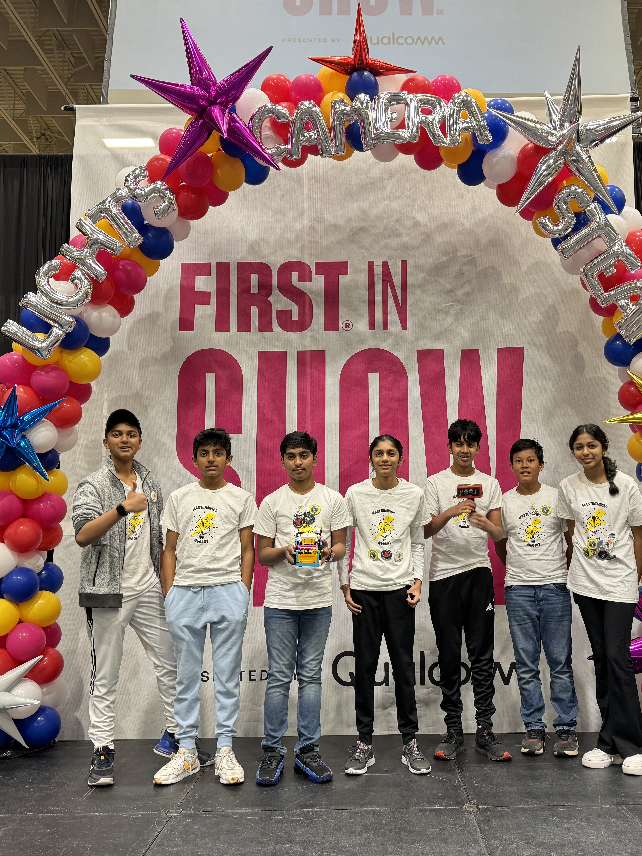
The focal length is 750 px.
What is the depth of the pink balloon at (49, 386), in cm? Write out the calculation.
Endpoints: (30, 382), (69, 382)
True size ~ 19.9 cm
Size in the image = 69 - 30 = 39 px
Distance = focal length * true size / size in the image = 750 * 19.9 / 39 = 382.7 cm
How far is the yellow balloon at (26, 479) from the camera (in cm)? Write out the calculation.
Endpoints: (11, 472), (42, 494)
True size ~ 18.2 cm
Size in the image = sqrt((42 - 11)**2 + (494 - 472)**2) = 38 px
Distance = focal length * true size / size in the image = 750 * 18.2 / 38 = 359.2 cm
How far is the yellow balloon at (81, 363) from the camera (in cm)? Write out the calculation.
Endpoints: (60, 364), (102, 364)
True size ~ 21.7 cm
Size in the image = 102 - 60 = 42 px
Distance = focal length * true size / size in the image = 750 * 21.7 / 42 = 387.5 cm
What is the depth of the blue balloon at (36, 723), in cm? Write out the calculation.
Endpoints: (23, 738), (59, 715)
True size ~ 21.6 cm
Size in the image = sqrt((59 - 23)**2 + (738 - 715)**2) = 43 px
Distance = focal length * true size / size in the image = 750 * 21.6 / 43 = 376.7 cm
